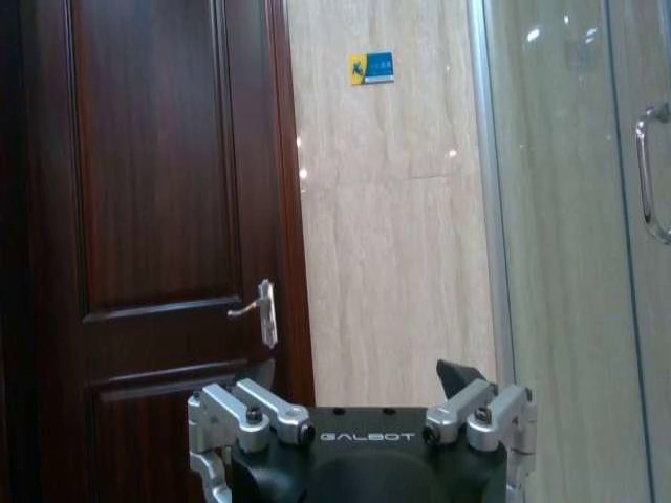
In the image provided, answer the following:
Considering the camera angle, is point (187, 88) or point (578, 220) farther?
point (187, 88)

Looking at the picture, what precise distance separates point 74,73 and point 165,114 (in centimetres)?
25.5

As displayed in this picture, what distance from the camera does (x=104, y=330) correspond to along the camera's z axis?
0.902 meters

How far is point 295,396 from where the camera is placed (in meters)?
0.827

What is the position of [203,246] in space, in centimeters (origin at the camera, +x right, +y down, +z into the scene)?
(-38.2, -2.3, 93.0)

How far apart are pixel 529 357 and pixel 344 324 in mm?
455

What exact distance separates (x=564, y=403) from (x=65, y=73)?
54.75 inches

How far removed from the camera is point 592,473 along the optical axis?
626 mm

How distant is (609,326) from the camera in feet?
1.897

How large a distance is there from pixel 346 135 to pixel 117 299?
709 mm

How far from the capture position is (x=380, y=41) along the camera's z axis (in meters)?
0.887

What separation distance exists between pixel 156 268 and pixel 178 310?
107mm

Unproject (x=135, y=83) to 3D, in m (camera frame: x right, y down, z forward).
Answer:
(-0.576, -0.368, 0.926)

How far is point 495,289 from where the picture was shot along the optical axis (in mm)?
880

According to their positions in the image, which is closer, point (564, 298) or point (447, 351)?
point (564, 298)

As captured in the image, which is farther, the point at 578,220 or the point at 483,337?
the point at 483,337

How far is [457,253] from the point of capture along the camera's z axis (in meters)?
0.881

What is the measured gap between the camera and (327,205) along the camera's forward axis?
0.860m

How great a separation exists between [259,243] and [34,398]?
0.664 m

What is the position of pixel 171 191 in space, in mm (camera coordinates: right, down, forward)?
(-474, -140, 928)

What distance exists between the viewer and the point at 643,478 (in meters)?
0.528
